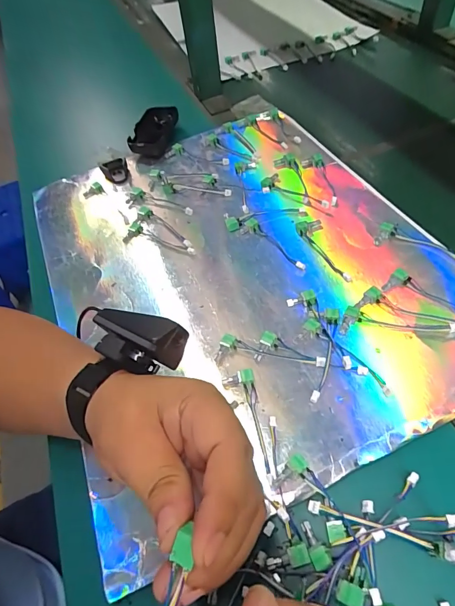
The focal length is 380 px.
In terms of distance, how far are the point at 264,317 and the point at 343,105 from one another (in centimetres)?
52.2

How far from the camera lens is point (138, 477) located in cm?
17.7

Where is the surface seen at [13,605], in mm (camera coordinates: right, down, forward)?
(-174, 247, 309)

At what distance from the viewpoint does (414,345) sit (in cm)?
32.3

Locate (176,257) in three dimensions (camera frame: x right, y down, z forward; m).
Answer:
(-0.058, -0.052, 0.432)

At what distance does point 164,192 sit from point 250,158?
125mm

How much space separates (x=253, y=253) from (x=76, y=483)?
28.0 cm

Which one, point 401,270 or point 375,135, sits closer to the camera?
point 401,270

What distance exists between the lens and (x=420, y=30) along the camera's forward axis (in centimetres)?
70.2

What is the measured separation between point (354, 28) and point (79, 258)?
706 millimetres

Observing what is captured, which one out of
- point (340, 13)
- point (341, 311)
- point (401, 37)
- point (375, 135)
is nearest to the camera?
point (341, 311)

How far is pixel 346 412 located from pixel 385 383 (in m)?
0.039

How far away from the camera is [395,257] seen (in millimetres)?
385

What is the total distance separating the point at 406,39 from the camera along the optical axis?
2.358 feet

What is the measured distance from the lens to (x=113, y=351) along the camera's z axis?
0.248m

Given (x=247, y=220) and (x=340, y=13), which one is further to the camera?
(x=340, y=13)

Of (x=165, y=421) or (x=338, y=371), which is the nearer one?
(x=165, y=421)

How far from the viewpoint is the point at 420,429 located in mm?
280

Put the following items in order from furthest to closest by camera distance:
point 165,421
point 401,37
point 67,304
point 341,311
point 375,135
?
point 401,37 > point 375,135 > point 67,304 > point 341,311 > point 165,421

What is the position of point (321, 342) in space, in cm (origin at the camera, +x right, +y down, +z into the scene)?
(8.4, 3.5, 34.0)

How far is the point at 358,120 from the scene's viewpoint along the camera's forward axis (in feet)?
2.219

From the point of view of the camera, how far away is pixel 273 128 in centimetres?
55.6

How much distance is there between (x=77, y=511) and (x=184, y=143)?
1.602ft
